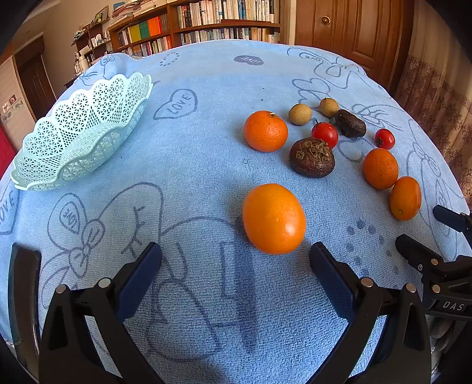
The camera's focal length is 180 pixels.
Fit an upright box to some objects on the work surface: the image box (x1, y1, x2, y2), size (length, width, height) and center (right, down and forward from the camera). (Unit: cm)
- orange fruit: [242, 184, 306, 255], [3.8, 3.2, 2.9], [2.1, 1.9, 10.3] cm

